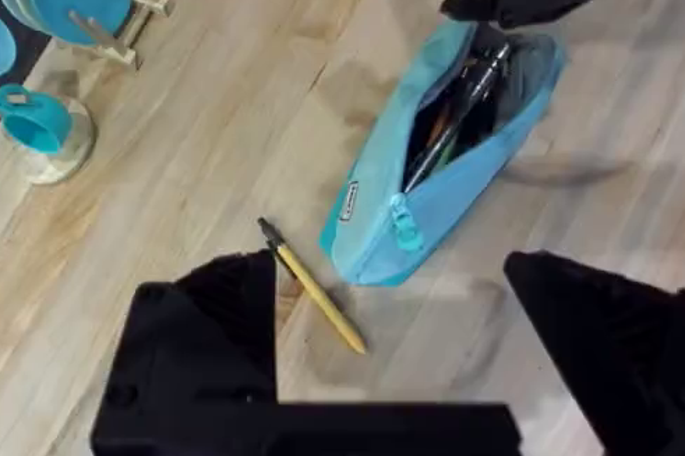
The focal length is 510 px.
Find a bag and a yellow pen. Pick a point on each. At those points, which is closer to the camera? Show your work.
Bag: at (387, 228), depth ≈ 34.1 cm
Yellow pen: at (338, 318), depth ≈ 41.8 cm
Depths: 34.1 < 41.8
Closer to the camera: bag
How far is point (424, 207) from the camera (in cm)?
34.6
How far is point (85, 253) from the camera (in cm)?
51.0
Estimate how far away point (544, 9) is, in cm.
23.0
